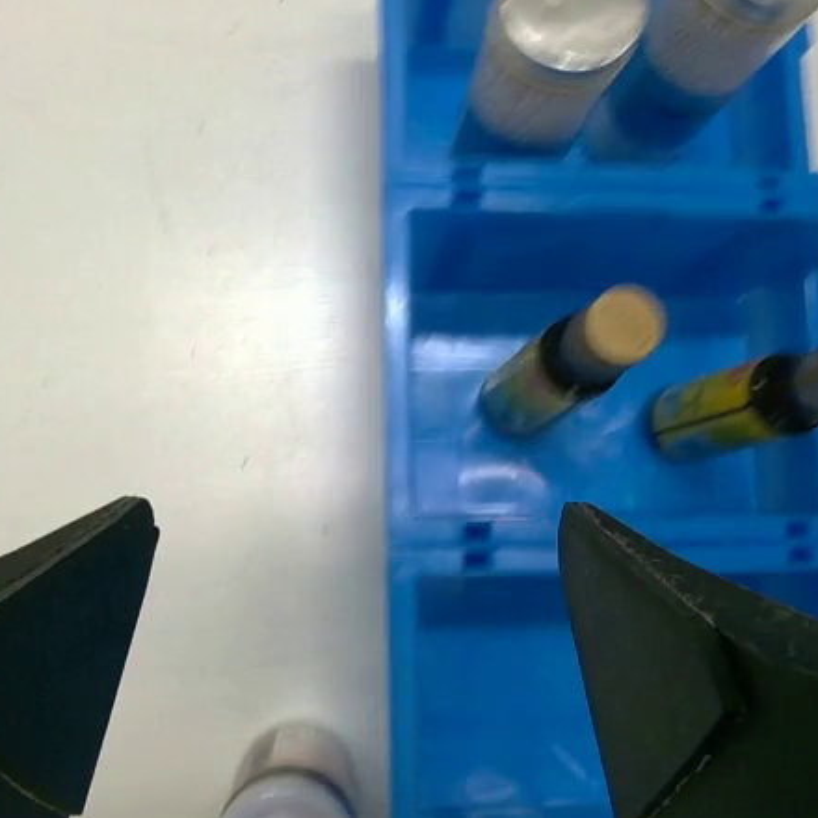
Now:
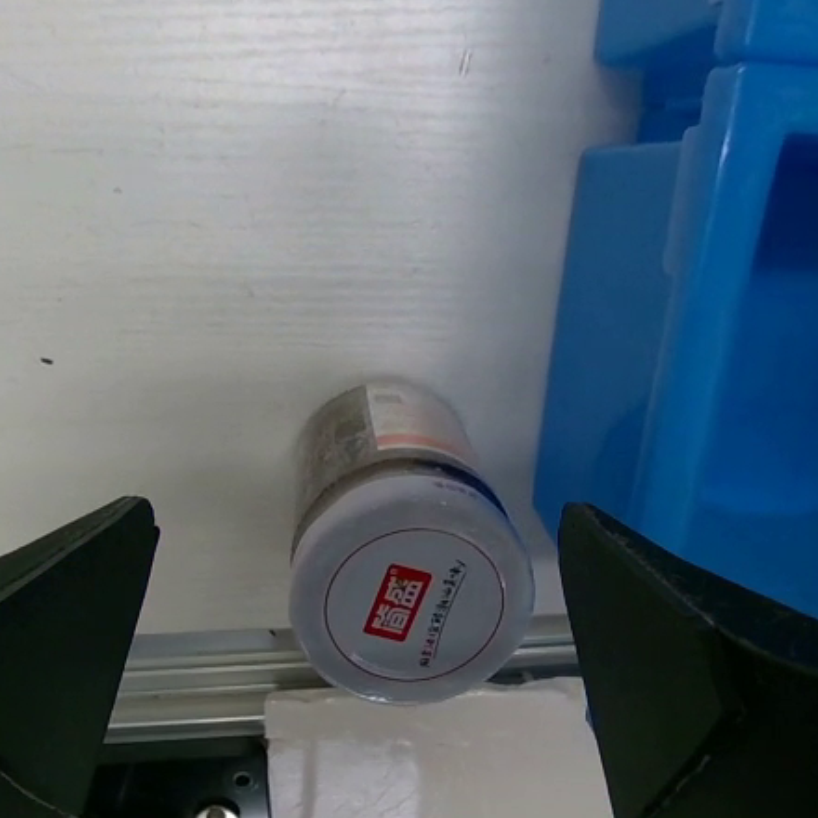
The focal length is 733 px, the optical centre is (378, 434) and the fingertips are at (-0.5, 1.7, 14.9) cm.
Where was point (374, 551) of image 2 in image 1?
out of view
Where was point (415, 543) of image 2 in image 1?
out of view
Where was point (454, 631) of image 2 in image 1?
out of view
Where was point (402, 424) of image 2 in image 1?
[292, 750]
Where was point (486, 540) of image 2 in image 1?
[325, 817]
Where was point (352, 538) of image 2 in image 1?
[245, 817]
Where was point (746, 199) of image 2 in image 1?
[405, 610]
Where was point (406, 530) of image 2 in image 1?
[278, 813]
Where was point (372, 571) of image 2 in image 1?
out of view
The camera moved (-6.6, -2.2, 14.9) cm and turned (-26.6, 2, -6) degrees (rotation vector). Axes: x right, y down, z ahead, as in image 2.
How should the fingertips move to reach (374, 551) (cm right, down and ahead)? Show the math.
Match in image 1: out of view, so can't triangulate
Depth ≈ 17.2 cm
Right of the camera = (x − centre x) × depth / focal length = (374 − 378) × 17.2 / 733 = -0.1 cm
Down from the camera = (y − centre y) × depth / focal length = (551 − 434) × 17.2 / 733 = 2.7 cm
Offset = (right, down, depth) − fingertips = (-0.1, 2.7, 17.2) − (-0.5, 1.7, 14.9) = (0.4, 1.0, 2.3) cm
Between the fingers? no
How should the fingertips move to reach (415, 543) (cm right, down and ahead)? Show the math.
Match in image 1: out of view, so can't triangulate
Depth ≈ 17.2 cm
Right of the camera = (x − centre x) × depth / focal length = (415 − 378) × 17.2 / 733 = 0.9 cm
Down from the camera = (y − centre y) × depth / focal length = (543 − 434) × 17.2 / 733 = 2.6 cm
Offset = (right, down, depth) − fingertips = (0.9, 2.6, 17.2) − (-0.5, 1.7, 14.9) = (1.4, 0.9, 2.3) cm
Between the fingers? no
